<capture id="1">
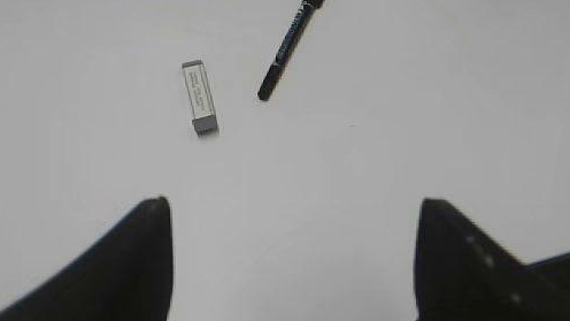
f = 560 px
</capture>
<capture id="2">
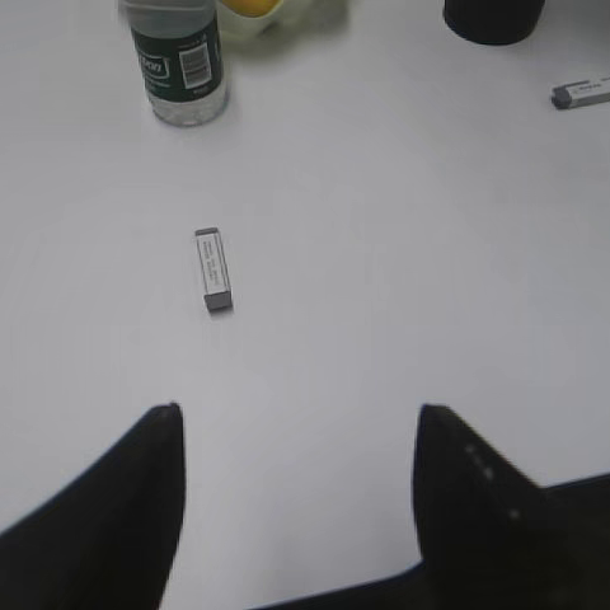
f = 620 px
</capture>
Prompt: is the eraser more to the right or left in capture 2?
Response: Left.

